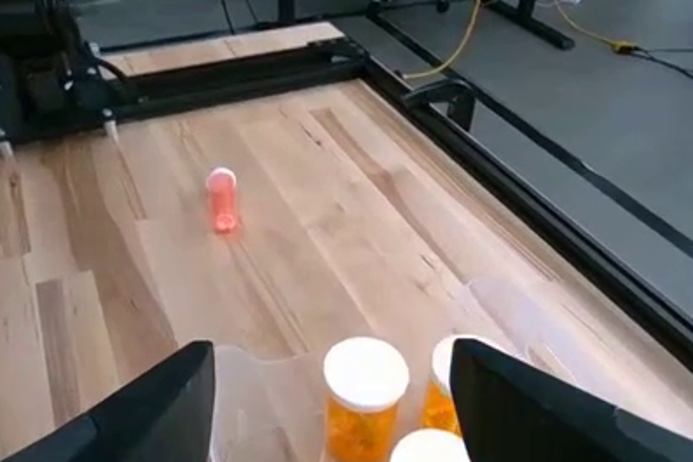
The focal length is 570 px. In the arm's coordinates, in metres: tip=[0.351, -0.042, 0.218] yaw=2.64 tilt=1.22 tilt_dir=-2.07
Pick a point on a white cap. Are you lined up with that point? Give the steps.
White cap: at (363, 363)
Spot straight below the gripper: below the picture
Error right in the picture ≈ 0.027 m
Error up in the picture ≈ 0.123 m
Picture right, in the arm's axes = (cos(yaw), sin(yaw)) = (cos(2.64), sin(2.64)) = (-0.877, 0.481)
Picture up, in the arm's axes = (-sin(yaw), cos(yaw)) = (-0.481, -0.877)
Move = error right × picture right + error up × picture up = 0.027 × (-0.877, 0.481) + 0.123 × (-0.481, -0.877) = (-0.083, -0.095) m
Target = tip + move = (0.351, -0.042) + (-0.083, -0.095) = (0.268, -0.137) m
Length of the move = √((-0.083)² + (-0.095)²) = 0.126 m
Lined up (within 0.02 m)? 0.126 ≥ 0.02, so no
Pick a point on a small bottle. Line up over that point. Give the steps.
Small bottle: at (224, 178)
Spot straight below the gripper: below the picture
Error right in the picture ≈ -0.071 m
Error up in the picture ≈ 0.356 m
Picture right, in the arm's axes = (cos(yaw), sin(yaw)) = (cos(2.64), sin(2.64)) = (-0.877, 0.481)
Picture up, in the arm's axes = (-sin(yaw), cos(yaw)) = (-0.481, -0.877)
Move = error right × picture right + error up × picture up = -0.071 × (-0.877, 0.481) + 0.356 × (-0.481, -0.877) = (-0.109, -0.346) m
Target = tip + move = (0.351, -0.042) + (-0.109, -0.346) = (0.242, -0.388) m
Length of the move = √((-0.109)² + (-0.346)²) = 0.363 m
Lined up already (within 0.02 m)? 0.363 ≥ 0.02, so no
